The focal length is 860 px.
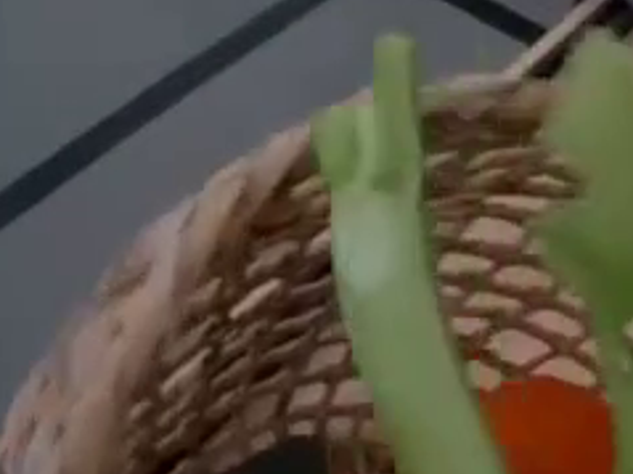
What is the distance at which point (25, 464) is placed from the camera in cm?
13.8

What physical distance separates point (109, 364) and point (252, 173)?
0.178 ft

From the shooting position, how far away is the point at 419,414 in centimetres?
17.1

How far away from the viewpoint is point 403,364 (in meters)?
0.17

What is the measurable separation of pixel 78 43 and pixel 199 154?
0.39 meters

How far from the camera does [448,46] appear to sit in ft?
5.91

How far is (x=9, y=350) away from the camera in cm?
138.6

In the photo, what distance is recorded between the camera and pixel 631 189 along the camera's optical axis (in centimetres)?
17.8

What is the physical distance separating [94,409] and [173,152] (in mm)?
1537

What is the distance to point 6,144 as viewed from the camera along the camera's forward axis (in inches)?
66.52

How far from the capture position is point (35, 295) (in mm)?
1448

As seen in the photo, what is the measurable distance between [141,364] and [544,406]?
0.529ft

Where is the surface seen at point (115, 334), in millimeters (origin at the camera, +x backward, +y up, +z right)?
(-147, -16, -31)

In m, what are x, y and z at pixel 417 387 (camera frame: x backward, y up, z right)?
(-0.172, -0.030, 0.020)

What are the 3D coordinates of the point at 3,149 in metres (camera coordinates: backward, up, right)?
(-1.685, 0.144, -0.525)

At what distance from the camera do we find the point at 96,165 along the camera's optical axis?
64.45 inches
